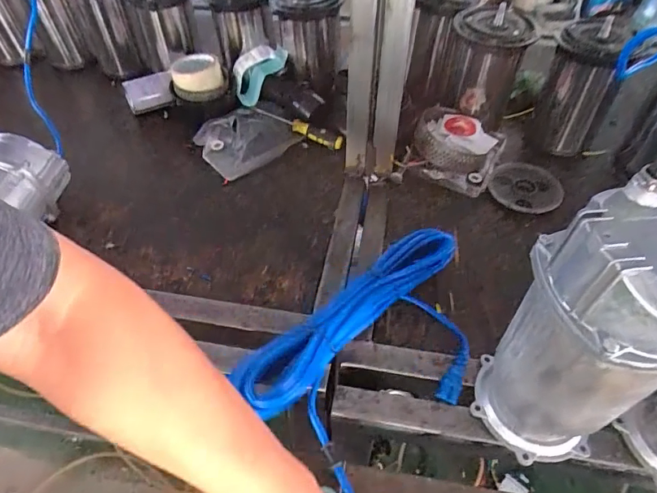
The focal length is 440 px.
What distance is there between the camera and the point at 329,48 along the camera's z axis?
969 millimetres

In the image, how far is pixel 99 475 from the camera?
1.225m

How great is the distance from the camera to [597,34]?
722 mm

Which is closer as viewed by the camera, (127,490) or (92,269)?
(92,269)

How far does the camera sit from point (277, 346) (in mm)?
529

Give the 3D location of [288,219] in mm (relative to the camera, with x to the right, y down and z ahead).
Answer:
(-69, -47, 753)

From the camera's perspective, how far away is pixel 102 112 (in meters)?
1.170

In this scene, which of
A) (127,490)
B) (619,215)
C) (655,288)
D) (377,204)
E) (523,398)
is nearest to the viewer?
(655,288)

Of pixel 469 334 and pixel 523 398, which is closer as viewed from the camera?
pixel 523 398

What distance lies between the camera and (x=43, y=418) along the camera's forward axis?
1.147 m

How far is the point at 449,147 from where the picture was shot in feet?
2.498

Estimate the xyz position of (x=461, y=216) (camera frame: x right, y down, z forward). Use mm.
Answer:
(228, -51, 750)

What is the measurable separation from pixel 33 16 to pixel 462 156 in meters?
1.017

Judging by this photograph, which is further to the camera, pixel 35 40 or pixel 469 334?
pixel 35 40

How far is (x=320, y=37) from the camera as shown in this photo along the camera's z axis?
2.960 feet

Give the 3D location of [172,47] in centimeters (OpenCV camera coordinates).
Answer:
(-35.1, -44.6, 98.1)

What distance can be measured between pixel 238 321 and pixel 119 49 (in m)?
0.789

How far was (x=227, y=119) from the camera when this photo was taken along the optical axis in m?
0.851

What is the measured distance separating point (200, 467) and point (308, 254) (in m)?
0.398

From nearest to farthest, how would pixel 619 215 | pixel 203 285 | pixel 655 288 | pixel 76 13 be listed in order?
1. pixel 655 288
2. pixel 619 215
3. pixel 203 285
4. pixel 76 13

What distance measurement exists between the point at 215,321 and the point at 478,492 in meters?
0.370

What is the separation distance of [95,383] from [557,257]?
34.9 cm

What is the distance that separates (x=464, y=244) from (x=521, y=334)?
0.347 meters
